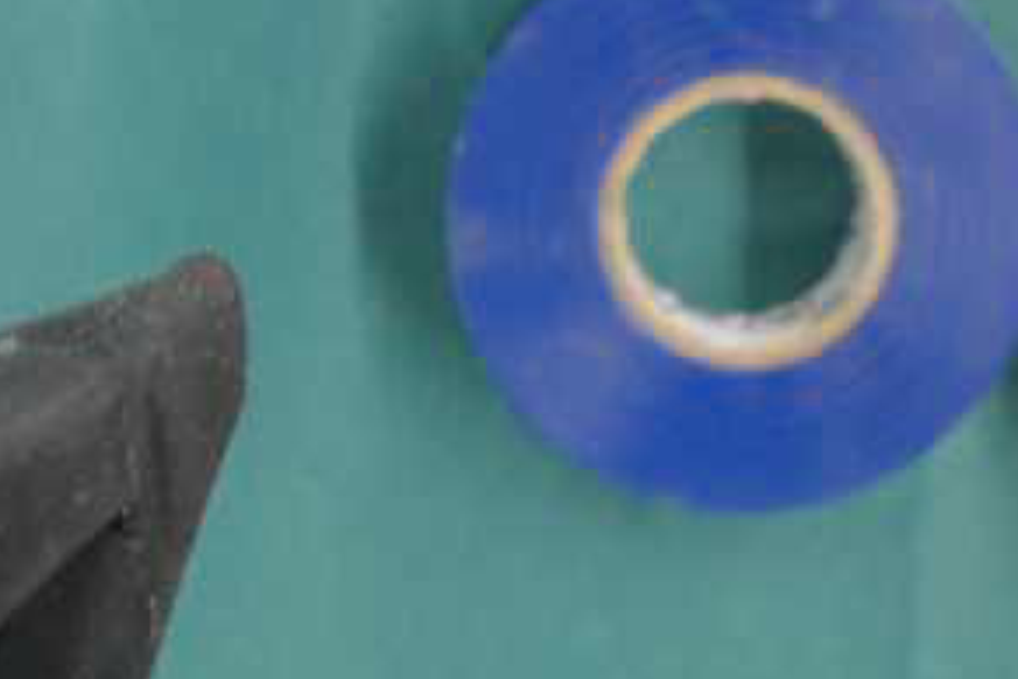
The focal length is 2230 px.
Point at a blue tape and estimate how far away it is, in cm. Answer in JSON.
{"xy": [680, 8], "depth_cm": 27.1}
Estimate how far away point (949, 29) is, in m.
0.272
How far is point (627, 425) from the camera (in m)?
0.279
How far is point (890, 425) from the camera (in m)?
0.280
